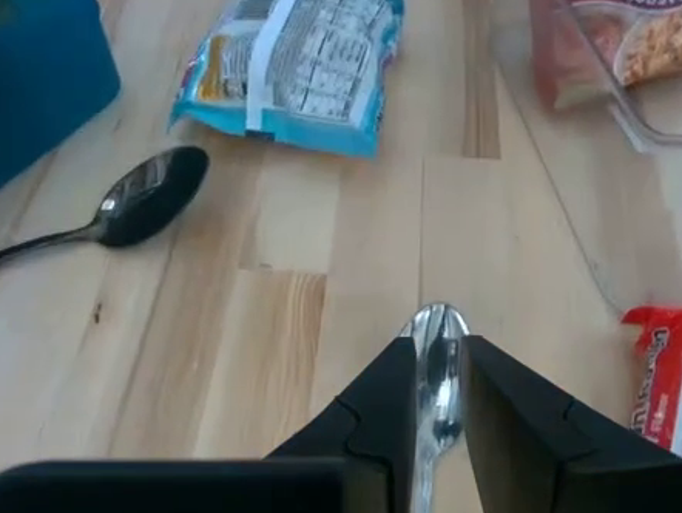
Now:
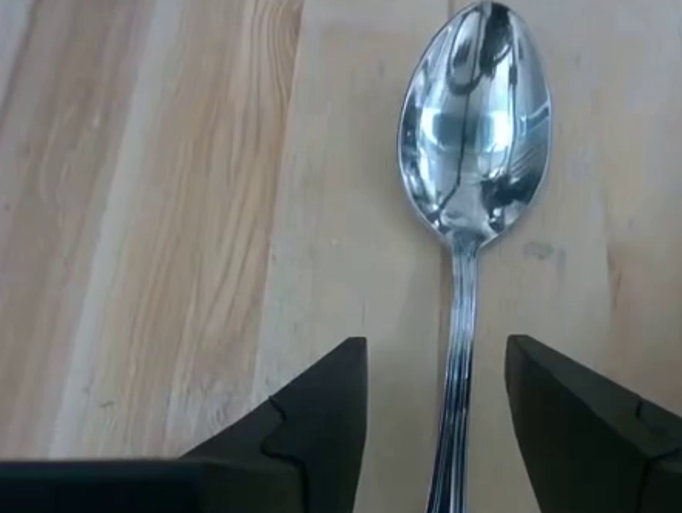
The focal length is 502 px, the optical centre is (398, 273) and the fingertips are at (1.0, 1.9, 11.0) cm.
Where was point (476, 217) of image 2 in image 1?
[432, 439]
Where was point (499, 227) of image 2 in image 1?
[443, 447]
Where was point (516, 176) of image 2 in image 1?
[451, 420]
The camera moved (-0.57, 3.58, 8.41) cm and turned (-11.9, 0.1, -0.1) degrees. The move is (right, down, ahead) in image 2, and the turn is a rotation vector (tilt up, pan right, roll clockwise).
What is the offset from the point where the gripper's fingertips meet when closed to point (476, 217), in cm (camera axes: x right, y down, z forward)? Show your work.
In image 1: (432, 439)
Lens distortion: small
Without the rotation = (432, 439) rotated by (11.9, -0.1, 0.1) degrees = (429, 329)
Shift in y = 329 − 217 = 112 px
Pixels from centre = 329 − 273 = 56 px
Depth = (focal length × move down − pixels from centre × move ahead) / shift = (502 × 3.58 − 56 × 8.41) / 112 = (1797.16 − 470.96) / 112 = 1326.2 / 112 = 11.8 cm
Right of the camera = (x − centre x) × depth / focal length = (476 − 398) × 11.8 / 502 = 1.8 cm
Down from the camera = (y − centre y) × depth / focal length = (217 − 273) × 11.8 / 502 = -1.3 cm
From the fingertips = (right, down, depth) − fingertips = (1.8, -1.3, 11.8) − (1.0, 1.9, 11.0) = (0.8, -3.2, 0.8) cm
If I closed now, would that point be between the fingertips? no
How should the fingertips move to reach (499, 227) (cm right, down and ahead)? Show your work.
In image 1: (443, 447)
Lens distortion: small
Without the rotation = (443, 447) rotated by (11.9, -0.1, 0.1) degrees = (440, 337)
Shift in y = 337 − 227 = 110 px
Pixels from centre = 337 − 273 = 64 px
Depth = (focal length × move down − pixels from centre × move ahead) / shift = (502 × 3.58 − 64 × 8.41) / 110 = (1797.16 − 538.24) / 110 = 1258.92 / 110 = 11.4 cm
Right of the camera = (x − centre x) × depth / focal length = (499 − 398) × 11.4 / 502 = 2.3 cm
Down from the camera = (y − centre y) × depth / focal length = (227 − 273) × 11.4 / 502 = -1.0 cm
From the fingertips = (right, down, depth) − fingertips = (2.3, -1.0, 11.4) − (1.0, 1.9, 11.0) = (1.3, -2.9, 0.4) cm
If I closed now, would that point be between the fingertips? no
